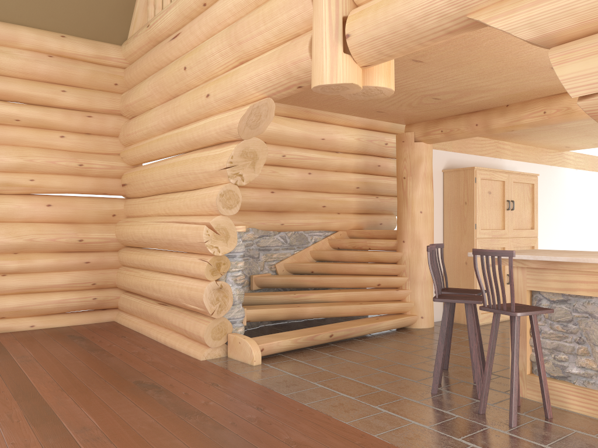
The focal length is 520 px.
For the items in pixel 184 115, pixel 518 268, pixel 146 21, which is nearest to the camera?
pixel 518 268

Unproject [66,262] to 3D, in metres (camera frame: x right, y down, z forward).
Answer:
(-3.50, 0.57, 7.78)

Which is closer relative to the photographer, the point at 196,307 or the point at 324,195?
the point at 196,307

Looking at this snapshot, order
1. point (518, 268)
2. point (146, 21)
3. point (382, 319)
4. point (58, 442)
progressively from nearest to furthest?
1. point (58, 442)
2. point (518, 268)
3. point (382, 319)
4. point (146, 21)

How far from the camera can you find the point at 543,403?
13.3 ft

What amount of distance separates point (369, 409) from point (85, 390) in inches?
101

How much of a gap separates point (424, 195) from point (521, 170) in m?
3.05

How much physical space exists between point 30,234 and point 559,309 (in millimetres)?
6815

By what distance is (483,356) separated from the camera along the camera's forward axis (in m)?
5.19

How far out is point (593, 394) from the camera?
4063mm

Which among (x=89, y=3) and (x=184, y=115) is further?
(x=89, y=3)

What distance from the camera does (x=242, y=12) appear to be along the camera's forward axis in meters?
5.41

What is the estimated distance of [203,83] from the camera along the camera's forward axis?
617 centimetres

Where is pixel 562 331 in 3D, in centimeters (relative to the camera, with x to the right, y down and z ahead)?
(220, 90, 432)

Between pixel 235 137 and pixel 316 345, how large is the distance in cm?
276

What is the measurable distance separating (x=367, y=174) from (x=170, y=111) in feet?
12.4

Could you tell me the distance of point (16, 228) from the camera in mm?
7377

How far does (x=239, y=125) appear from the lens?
17.2 feet

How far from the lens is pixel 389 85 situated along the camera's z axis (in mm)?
4279

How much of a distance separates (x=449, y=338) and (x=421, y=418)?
59.4 inches

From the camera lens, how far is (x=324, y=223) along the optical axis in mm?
8372

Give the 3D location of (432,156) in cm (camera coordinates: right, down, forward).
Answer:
(201, -102, 780)

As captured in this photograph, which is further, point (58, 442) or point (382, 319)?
point (382, 319)
